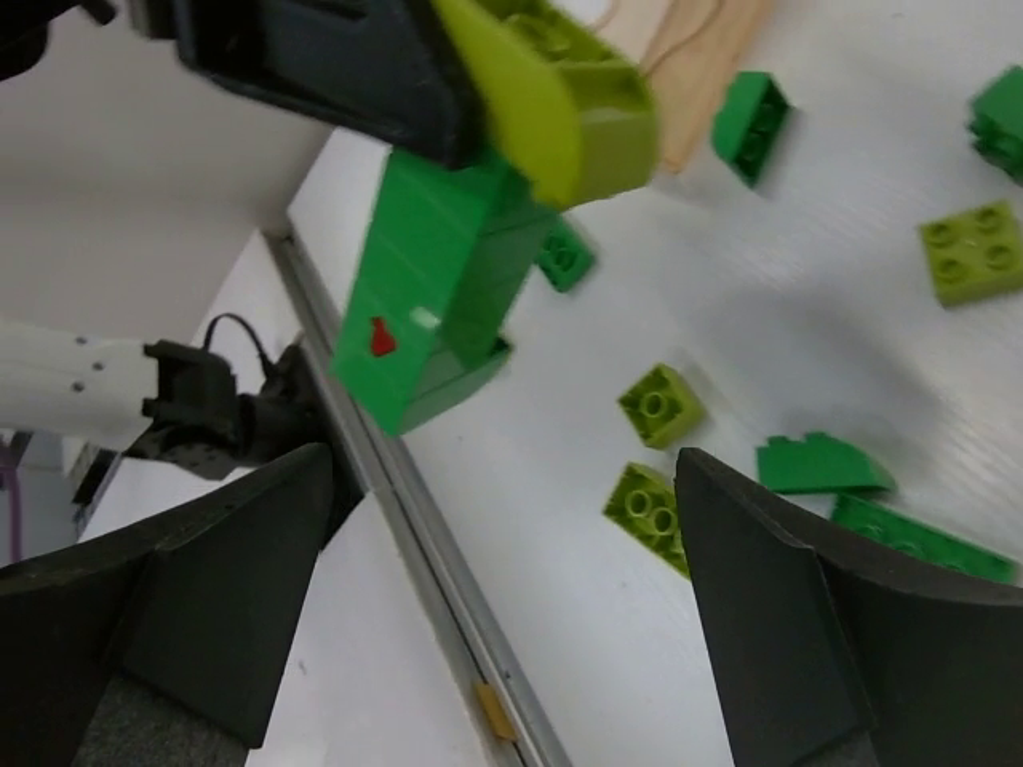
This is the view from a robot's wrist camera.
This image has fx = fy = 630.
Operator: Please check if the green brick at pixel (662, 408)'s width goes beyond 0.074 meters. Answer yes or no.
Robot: No.
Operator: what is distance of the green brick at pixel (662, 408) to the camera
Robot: The camera is separated from the green brick at pixel (662, 408) by 0.32 meters.
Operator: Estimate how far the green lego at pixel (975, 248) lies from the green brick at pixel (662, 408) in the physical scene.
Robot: Taking depth into account, the green brick at pixel (662, 408) and the green lego at pixel (975, 248) are 0.15 meters apart.
